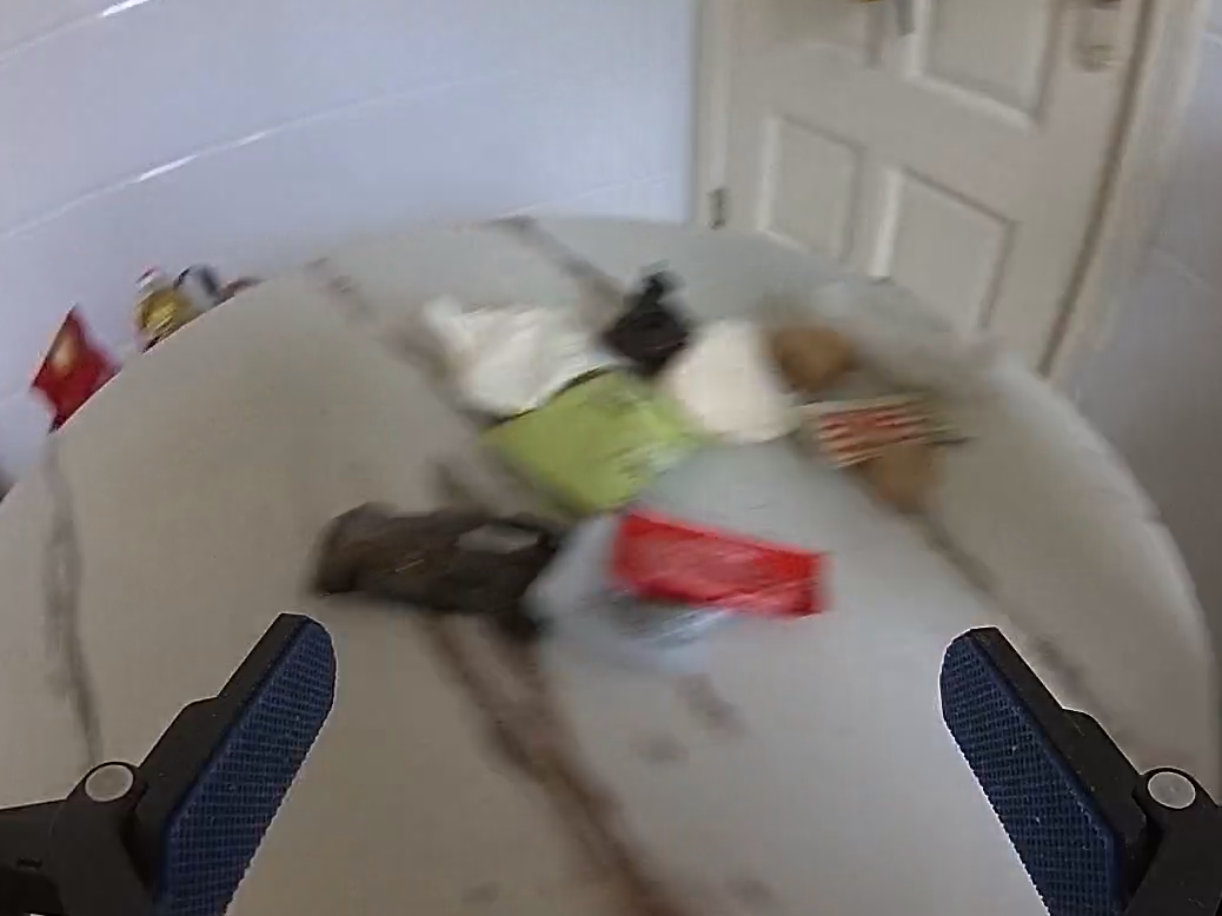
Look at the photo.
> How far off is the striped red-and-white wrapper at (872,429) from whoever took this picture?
It's roughly 0.339 m from the lens.
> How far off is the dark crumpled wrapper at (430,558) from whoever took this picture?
It's roughly 0.281 m from the lens.
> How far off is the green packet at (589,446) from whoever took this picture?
It's roughly 0.321 m from the lens.
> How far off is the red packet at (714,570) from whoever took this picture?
It's roughly 0.265 m from the lens.
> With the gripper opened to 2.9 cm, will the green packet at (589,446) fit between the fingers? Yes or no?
No
